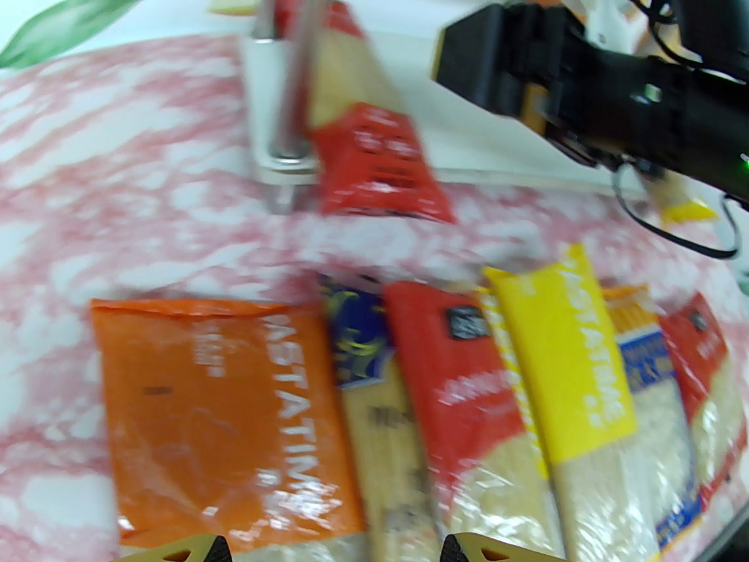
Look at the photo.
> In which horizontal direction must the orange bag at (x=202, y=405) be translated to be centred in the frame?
Right.
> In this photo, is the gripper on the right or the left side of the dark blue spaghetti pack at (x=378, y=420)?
Left.
